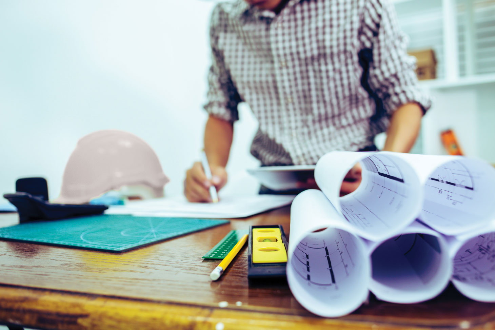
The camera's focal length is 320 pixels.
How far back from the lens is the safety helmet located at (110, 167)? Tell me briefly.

Depth: 80.1 centimetres.

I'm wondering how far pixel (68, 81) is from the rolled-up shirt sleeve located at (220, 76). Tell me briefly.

My estimate is 48.2 centimetres.

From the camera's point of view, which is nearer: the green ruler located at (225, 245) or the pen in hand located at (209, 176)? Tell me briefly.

That would be the green ruler.

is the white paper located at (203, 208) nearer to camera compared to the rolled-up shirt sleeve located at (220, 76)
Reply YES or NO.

YES

